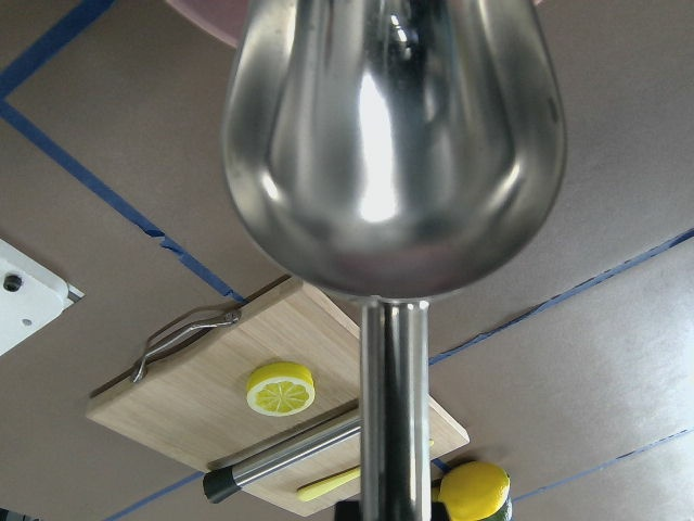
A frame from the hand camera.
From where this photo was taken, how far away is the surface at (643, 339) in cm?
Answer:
52.5
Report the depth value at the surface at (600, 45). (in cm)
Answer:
30.9
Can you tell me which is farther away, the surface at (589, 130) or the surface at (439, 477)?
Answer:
surface at (439, 477)
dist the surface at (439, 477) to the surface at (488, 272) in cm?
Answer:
61.5
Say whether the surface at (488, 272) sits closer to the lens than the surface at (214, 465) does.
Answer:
yes
